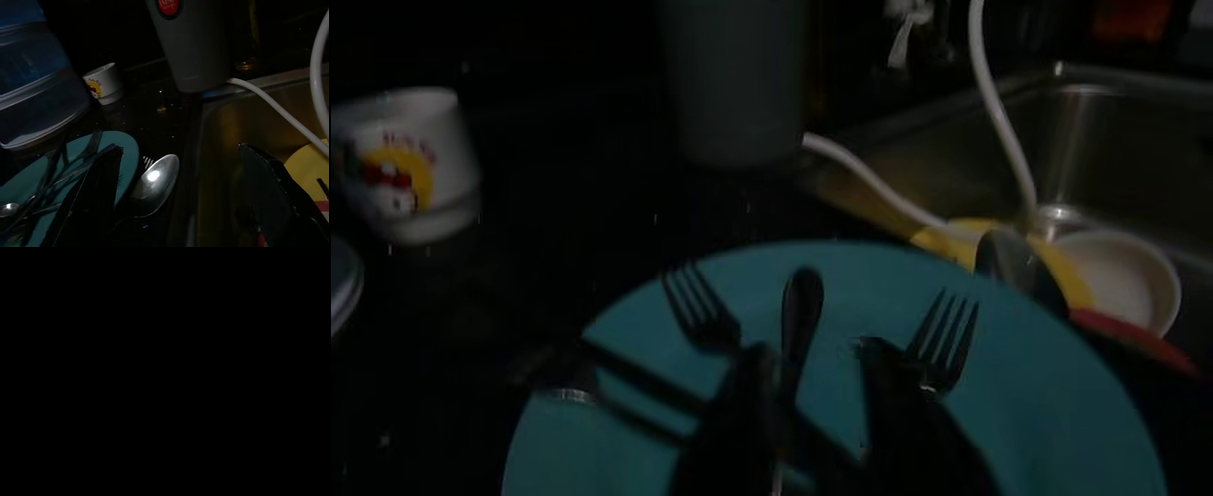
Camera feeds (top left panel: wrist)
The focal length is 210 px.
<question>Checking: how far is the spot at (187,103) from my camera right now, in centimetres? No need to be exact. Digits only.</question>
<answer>37</answer>
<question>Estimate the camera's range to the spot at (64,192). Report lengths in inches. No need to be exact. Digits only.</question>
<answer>10</answer>
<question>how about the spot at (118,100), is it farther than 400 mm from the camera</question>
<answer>yep</answer>
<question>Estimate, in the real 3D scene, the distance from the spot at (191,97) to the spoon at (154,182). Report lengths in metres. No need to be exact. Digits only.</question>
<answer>0.23</answer>
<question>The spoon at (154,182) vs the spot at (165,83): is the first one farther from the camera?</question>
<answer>nope</answer>
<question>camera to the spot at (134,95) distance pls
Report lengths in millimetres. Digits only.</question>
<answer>499</answer>
